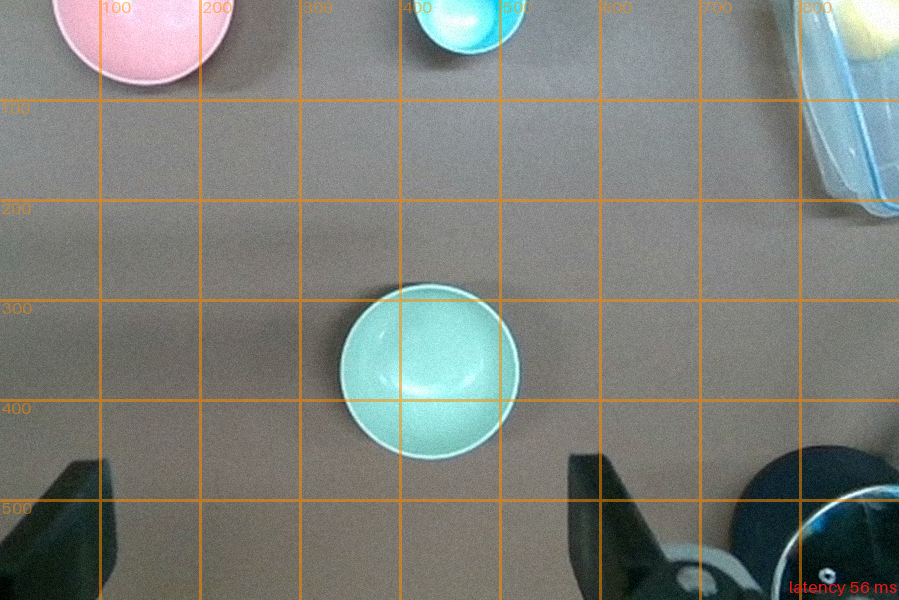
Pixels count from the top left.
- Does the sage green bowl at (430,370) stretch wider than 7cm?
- yes
